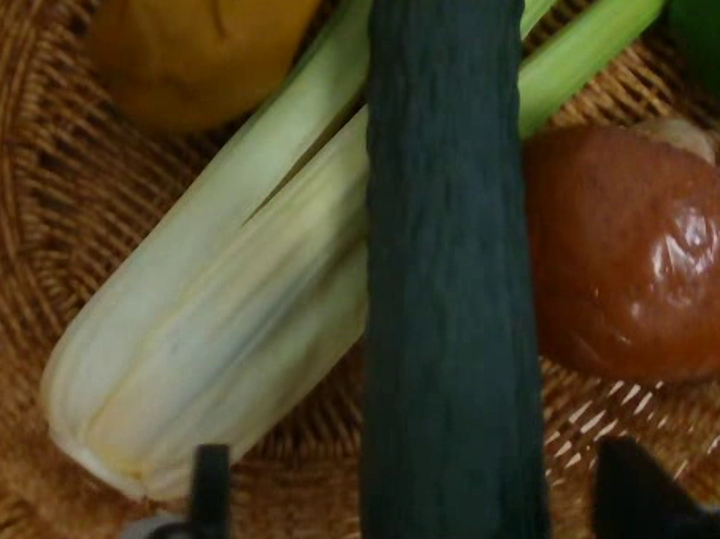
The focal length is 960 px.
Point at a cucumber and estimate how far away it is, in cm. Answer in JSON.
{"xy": [454, 493], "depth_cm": 18.7}
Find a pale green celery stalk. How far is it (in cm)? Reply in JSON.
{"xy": [563, 65], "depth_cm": 26.8}
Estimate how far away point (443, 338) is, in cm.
19.7
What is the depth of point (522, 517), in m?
0.188
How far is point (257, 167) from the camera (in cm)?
24.7
